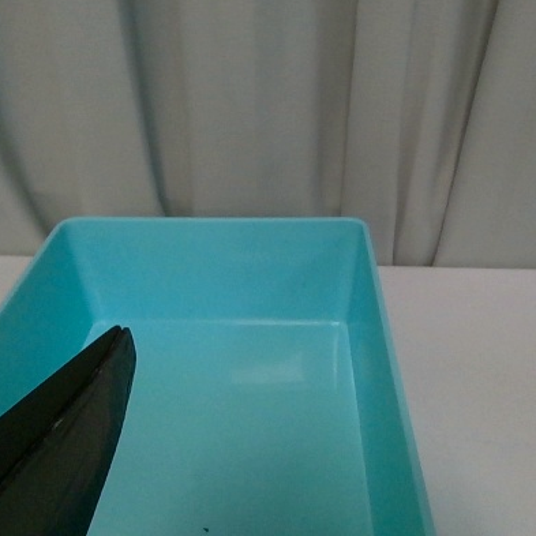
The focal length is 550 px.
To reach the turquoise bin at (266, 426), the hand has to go left.
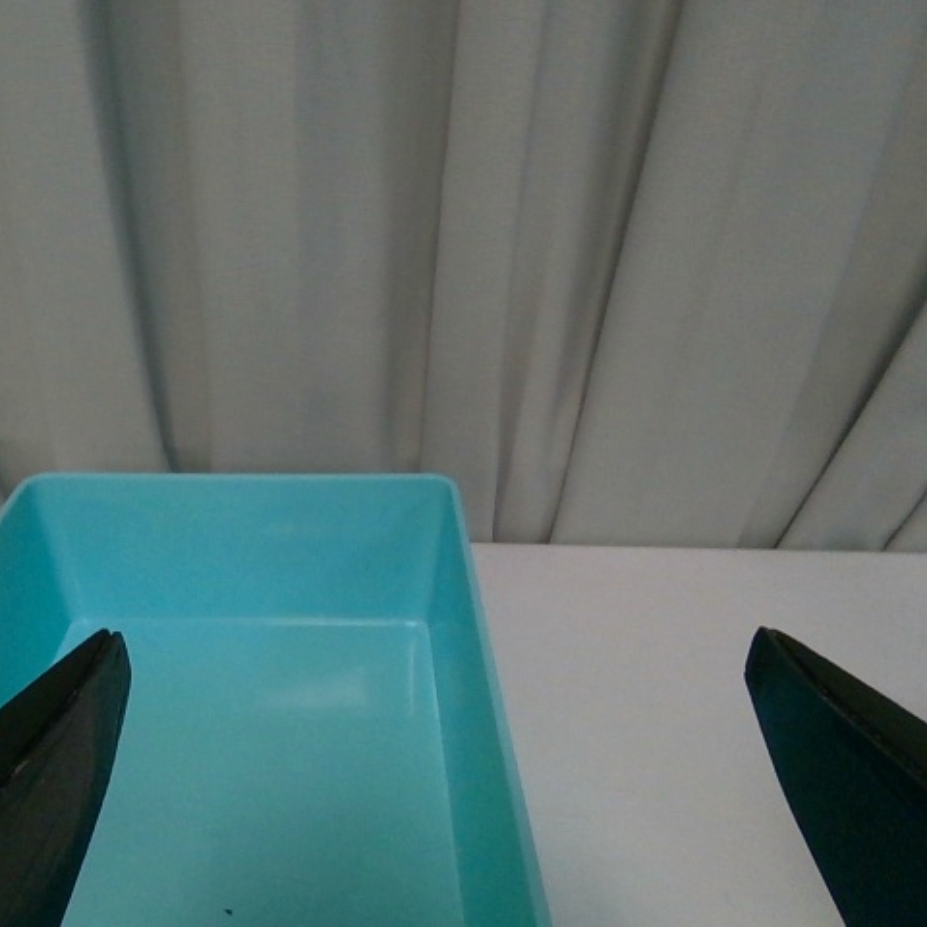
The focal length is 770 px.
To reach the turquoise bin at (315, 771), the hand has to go left.
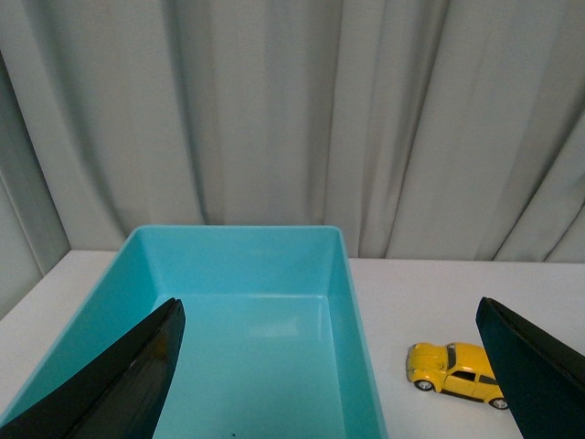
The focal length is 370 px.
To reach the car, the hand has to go right.
